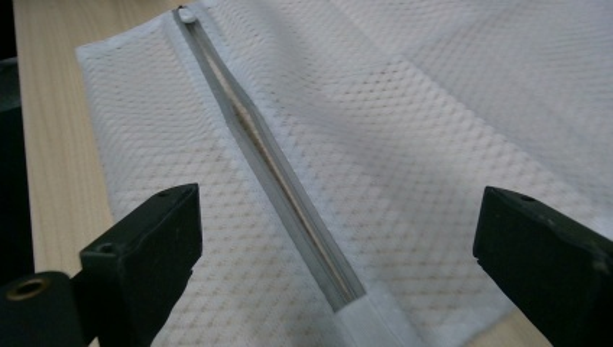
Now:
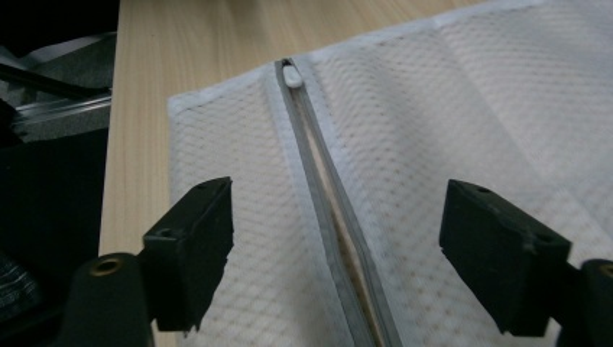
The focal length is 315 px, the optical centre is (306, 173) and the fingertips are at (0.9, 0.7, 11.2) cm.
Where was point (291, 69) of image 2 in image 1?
[184, 10]
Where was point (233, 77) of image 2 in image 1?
[136, 26]
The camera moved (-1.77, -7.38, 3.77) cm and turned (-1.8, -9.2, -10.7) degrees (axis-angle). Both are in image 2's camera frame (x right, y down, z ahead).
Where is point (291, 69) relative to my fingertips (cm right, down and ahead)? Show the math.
In image 1: (184, 10)
Lens distortion: small
Corrected for the turn = (184, 10) rotated by (1.8, 9.2, 10.7) degrees = (269, -11)
Parallax in y = -11 - 69 = -80 px
Pixels from centre = -11 - 173 = -184 px
Depth = (focal length * move down - pixels from centre * move ahead) / parallax = (315 * (-7.38) - (-184) * 3.77) / (-80) = (-2324.7 - (-693.68)) / (-80) = -1631.02 / (-80) = 20.4 cm
Right of the camera = (x - centre x) * depth / focal length = (291 - 306) * 20.4 / 315 = -1.0 cm
Down from the camera = (y - centre y) * depth / focal length = (69 - 173) * 20.4 / 315 = -6.7 cm
Offset = (right, down, depth) - fingertips = (-1.0, -6.7, 20.4) - (0.9, 0.7, 11.2) = (-1.9, -7.4, 9.2) cm
Between the fingers? no
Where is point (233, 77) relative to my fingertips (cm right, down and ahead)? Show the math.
In image 1: (136, 26)
Lens distortion: small
Corrected for the turn = (136, 26) rotated by (1.8, 9.2, 10.7) degrees = (223, 0)
Parallax in y = 0 - 77 = -77 px
Pixels from centre = 0 - 173 = -173 px
Depth = (focal length * move down - pixels from centre * move ahead) / parallax = (315 * (-7.38) - (-173) * 3.77) / (-77) = (-2324.7 - (-652.21)) / (-77) = -1672.49 / (-77) = 21.7 cm
Right of the camera = (x - centre x) * depth / focal length = (233 - 306) * 21.7 / 315 = -5.0 cm
Down from the camera = (y - centre y) * depth / focal length = (77 - 173) * 21.7 / 315 = -6.6 cm
Offset = (right, down, depth) - fingertips = (-5.0, -6.6, 21.7) - (0.9, 0.7, 11.2) = (-5.9, -7.3, 10.5) cm
Between the fingers? no
